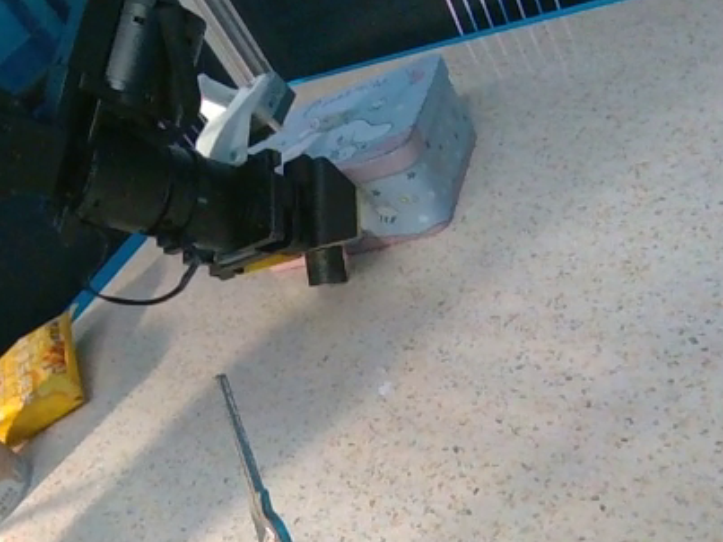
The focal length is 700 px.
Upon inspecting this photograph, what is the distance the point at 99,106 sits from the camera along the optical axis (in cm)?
36.4

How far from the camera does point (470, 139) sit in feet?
1.90

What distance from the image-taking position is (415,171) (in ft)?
1.61

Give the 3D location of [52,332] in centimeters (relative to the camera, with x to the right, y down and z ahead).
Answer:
(-29.5, 5.8, 64.2)

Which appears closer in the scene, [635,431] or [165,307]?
[635,431]

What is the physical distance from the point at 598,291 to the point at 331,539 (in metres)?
0.20

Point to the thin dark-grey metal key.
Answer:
(250, 462)

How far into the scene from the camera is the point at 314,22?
0.89m

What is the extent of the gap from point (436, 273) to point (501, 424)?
14.5 centimetres

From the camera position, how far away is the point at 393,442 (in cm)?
38.9

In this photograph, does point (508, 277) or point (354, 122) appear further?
point (354, 122)

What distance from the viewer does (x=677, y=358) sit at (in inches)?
13.53

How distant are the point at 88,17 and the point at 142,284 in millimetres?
399

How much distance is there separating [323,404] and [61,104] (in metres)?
0.23

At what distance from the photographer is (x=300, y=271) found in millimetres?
577

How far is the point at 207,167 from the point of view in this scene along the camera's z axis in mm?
421

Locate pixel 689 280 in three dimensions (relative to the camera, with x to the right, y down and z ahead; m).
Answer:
(0.166, 0.006, 0.376)

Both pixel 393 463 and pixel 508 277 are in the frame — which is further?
pixel 508 277
